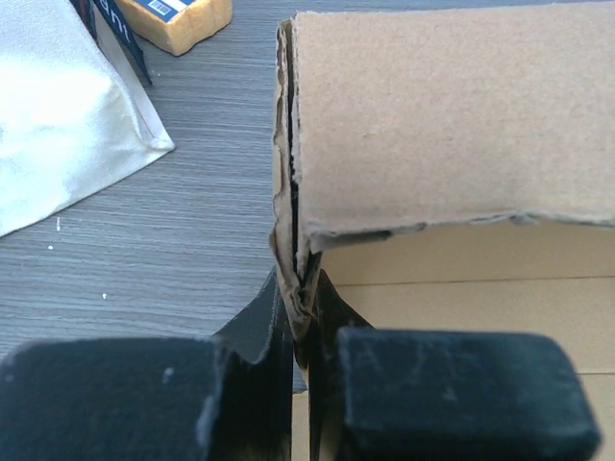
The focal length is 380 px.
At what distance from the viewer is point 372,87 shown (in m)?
0.080

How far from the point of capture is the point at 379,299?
0.226 metres

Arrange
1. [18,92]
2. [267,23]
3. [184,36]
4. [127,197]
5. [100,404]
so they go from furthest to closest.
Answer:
1. [267,23]
2. [184,36]
3. [127,197]
4. [18,92]
5. [100,404]

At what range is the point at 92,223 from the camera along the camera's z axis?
26.1 cm

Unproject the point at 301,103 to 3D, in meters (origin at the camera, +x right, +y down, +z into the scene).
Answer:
(-0.002, -0.027, 0.079)

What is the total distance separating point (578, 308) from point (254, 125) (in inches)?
9.85

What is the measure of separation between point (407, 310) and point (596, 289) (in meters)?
0.119

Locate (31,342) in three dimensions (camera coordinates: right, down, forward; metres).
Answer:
(-0.172, 0.068, 0.231)

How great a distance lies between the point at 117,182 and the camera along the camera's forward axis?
0.273 meters

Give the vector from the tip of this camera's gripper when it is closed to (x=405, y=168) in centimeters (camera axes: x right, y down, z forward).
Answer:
(2.2, -3.1, -7.5)

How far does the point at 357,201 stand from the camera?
7.2cm

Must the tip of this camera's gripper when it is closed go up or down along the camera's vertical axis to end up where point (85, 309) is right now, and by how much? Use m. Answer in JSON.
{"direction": "down", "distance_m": 0.031}

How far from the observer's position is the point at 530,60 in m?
0.082

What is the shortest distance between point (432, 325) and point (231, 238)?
13.9 cm

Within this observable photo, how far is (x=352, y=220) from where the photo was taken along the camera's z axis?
0.233 feet

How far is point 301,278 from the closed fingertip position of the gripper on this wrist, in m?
0.068

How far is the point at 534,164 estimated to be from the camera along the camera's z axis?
2.90 inches

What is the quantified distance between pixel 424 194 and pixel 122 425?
0.061 metres

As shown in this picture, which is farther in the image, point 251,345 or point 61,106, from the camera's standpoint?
point 61,106

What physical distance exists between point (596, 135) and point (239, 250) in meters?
0.206

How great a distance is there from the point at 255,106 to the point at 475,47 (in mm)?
234

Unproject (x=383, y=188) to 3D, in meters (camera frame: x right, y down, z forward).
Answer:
(0.015, -0.008, 0.073)

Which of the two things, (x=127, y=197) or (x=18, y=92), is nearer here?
(x=18, y=92)

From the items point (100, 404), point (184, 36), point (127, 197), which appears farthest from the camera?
point (184, 36)

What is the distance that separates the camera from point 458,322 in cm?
22.3

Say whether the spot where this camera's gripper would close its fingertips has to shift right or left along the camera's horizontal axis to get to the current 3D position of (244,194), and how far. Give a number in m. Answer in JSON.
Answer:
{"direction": "left", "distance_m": 0.042}

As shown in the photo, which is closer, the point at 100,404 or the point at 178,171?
the point at 100,404
